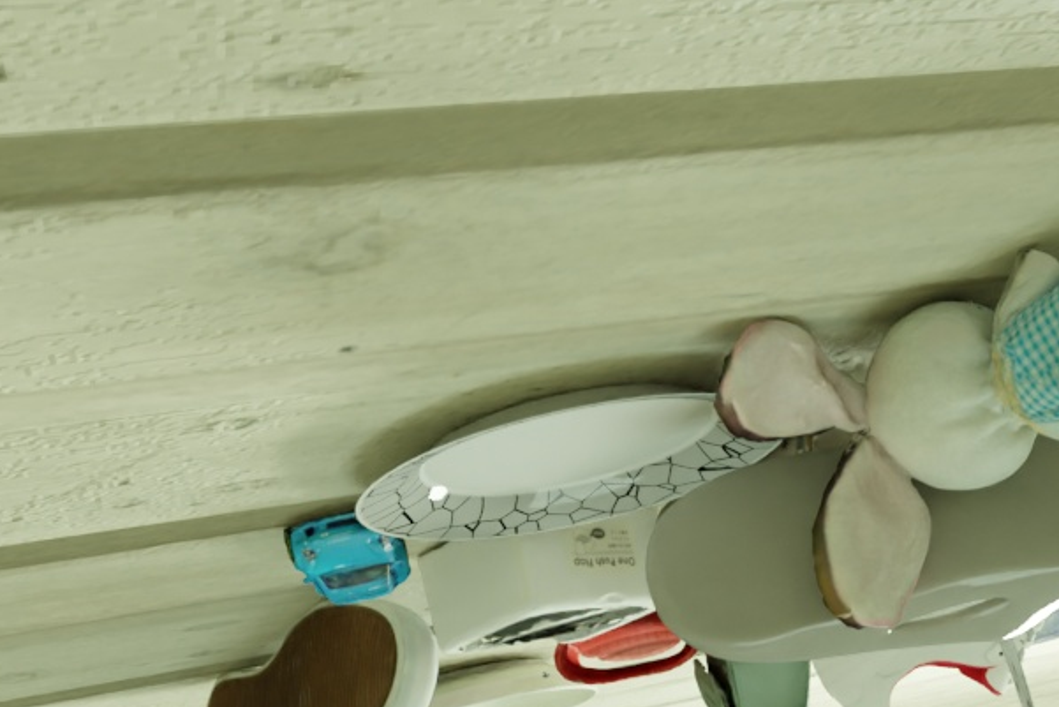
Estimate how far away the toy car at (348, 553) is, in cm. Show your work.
Edge pixels: (290, 557), (408, 557)
True size ≈ 5.6 cm
Size in pixels = 408 − 290 = 118 px
Focal length ≈ 1620 px
Distance from the camera = focal length × true size / size in pixels = 1620 × 5.6 / 118 = 76.9 cm
